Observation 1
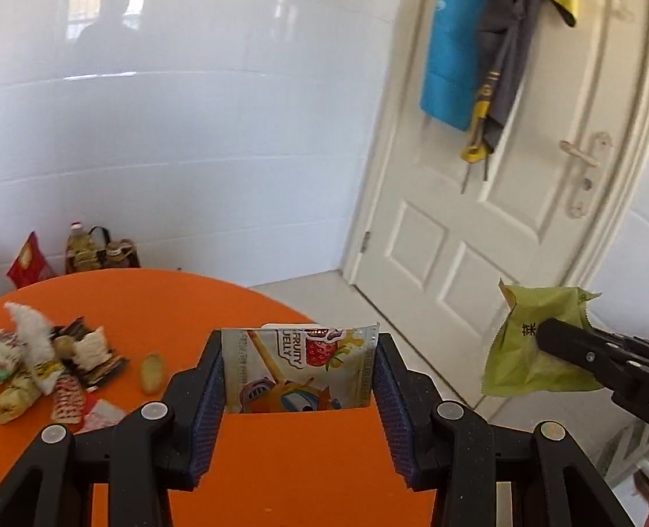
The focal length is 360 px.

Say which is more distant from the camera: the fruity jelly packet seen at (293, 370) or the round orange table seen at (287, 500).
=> the round orange table
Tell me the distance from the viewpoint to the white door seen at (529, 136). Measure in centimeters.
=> around 93.4 cm
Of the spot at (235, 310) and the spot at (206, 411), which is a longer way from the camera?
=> the spot at (235, 310)
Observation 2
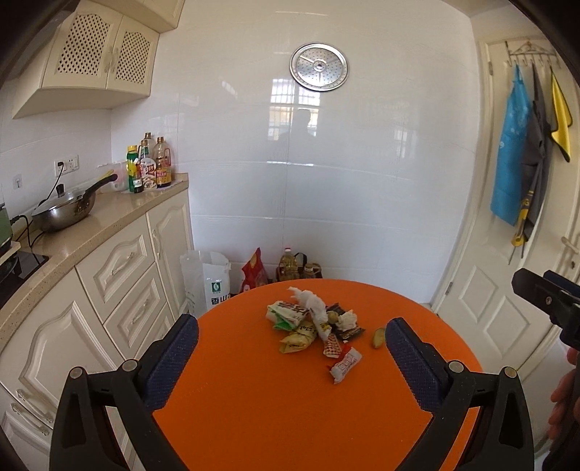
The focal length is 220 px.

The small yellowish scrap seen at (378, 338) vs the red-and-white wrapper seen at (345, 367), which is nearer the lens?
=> the red-and-white wrapper
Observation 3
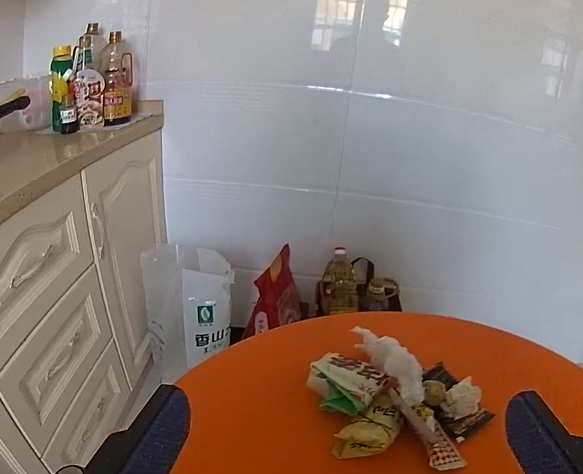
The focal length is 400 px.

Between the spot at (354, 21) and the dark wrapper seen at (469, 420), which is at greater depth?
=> the spot at (354, 21)
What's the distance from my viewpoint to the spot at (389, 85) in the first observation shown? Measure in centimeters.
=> around 124.7 cm
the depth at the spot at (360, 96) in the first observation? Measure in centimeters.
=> around 121.2 cm
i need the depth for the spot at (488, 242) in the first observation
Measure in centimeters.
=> around 114.1 cm
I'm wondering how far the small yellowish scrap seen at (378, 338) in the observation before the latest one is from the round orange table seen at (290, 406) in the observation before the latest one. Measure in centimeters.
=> around 20.6 cm
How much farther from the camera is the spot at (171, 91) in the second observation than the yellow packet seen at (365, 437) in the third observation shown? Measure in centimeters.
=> 53.3 cm
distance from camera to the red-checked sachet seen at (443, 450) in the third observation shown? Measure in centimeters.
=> around 32.6 cm
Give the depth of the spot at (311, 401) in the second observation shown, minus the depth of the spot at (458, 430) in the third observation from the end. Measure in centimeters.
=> 19.5 cm
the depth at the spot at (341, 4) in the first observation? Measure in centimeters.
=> around 94.1 cm
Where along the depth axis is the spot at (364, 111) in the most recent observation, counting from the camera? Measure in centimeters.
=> around 107.0 cm
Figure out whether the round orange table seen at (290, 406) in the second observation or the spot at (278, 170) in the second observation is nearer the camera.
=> the round orange table seen at (290, 406) in the second observation
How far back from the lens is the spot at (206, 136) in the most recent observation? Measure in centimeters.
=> around 114.2 cm
